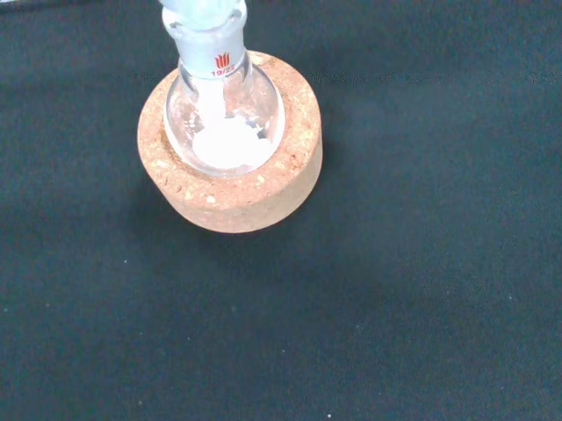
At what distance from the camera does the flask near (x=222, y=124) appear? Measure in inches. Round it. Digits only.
8

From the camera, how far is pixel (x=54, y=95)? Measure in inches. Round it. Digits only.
11

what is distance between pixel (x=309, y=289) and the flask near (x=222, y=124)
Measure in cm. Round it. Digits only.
8

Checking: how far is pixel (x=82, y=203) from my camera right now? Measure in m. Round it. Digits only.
0.25

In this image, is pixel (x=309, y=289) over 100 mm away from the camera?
yes

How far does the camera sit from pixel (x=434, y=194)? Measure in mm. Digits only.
237

